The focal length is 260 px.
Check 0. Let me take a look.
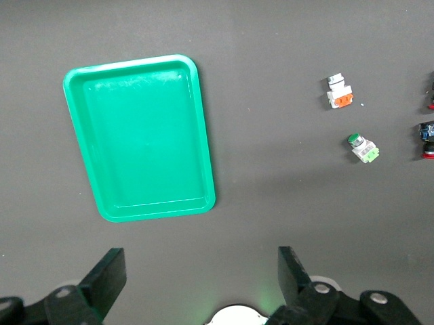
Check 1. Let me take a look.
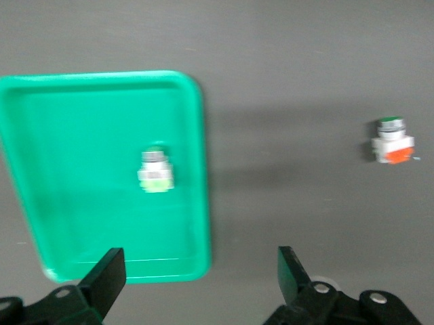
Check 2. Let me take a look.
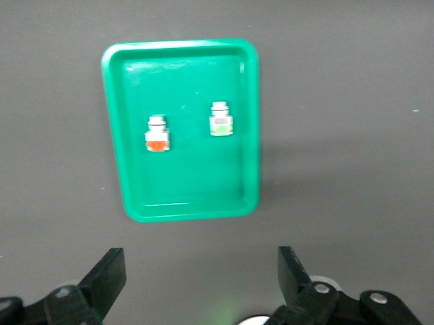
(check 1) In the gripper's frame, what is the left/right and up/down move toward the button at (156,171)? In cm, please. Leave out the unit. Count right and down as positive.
(-7.7, -3.7)
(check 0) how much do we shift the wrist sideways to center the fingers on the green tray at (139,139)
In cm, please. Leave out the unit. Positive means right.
-16.1
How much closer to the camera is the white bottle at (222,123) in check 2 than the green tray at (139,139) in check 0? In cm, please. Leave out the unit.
8.6
